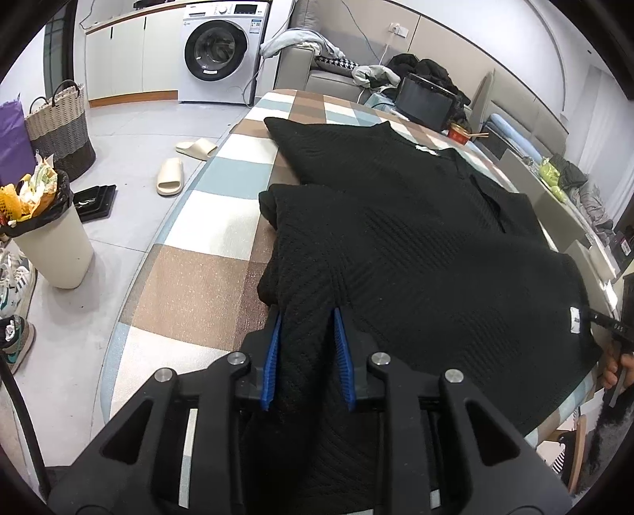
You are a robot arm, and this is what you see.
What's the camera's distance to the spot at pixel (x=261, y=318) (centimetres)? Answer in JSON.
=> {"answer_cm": 14.3}
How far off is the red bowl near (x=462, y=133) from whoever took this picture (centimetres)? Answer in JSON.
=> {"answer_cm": 86.3}
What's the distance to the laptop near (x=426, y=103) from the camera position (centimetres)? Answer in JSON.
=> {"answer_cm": 82.6}
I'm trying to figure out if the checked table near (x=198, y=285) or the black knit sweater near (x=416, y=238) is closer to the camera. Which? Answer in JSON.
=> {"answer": "checked table"}
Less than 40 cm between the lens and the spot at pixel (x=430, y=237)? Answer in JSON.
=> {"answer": true}
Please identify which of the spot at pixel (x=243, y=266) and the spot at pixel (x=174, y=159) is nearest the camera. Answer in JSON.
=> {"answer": "spot at pixel (x=243, y=266)"}
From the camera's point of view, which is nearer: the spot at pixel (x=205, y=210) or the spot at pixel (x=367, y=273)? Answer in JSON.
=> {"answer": "spot at pixel (x=367, y=273)"}
